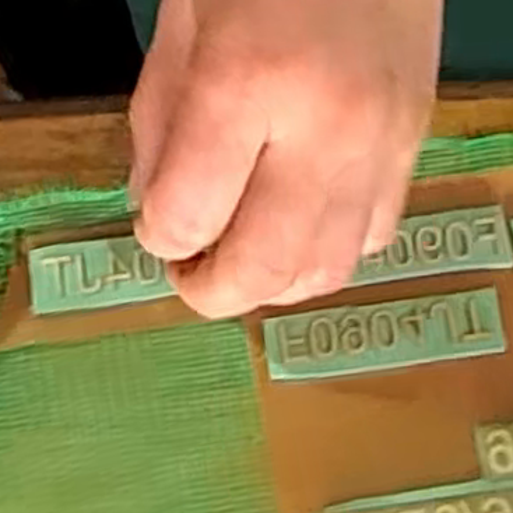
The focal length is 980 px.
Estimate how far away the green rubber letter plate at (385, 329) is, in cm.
30.5
